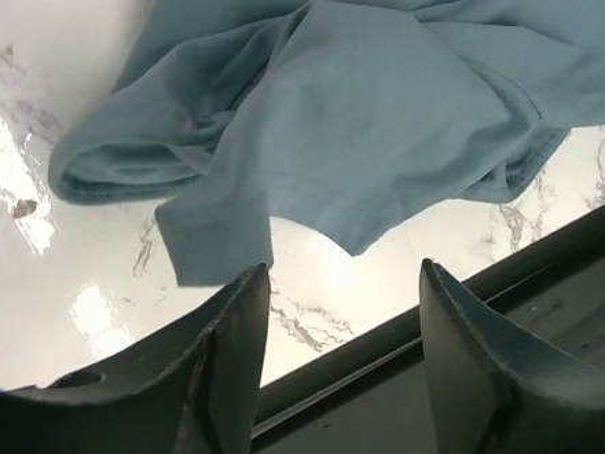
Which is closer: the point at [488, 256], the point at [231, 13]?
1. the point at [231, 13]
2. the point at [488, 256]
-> 1. the point at [231, 13]
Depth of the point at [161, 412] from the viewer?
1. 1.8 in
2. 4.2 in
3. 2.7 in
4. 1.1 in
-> 3. 2.7 in
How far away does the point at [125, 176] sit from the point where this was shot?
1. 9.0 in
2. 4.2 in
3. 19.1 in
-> 1. 9.0 in
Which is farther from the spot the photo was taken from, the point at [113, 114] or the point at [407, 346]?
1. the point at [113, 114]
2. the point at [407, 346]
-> 2. the point at [407, 346]
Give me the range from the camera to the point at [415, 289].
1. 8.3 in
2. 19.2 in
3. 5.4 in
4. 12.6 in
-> 4. 12.6 in
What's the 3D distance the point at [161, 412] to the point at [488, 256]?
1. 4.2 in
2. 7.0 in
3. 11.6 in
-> 3. 11.6 in
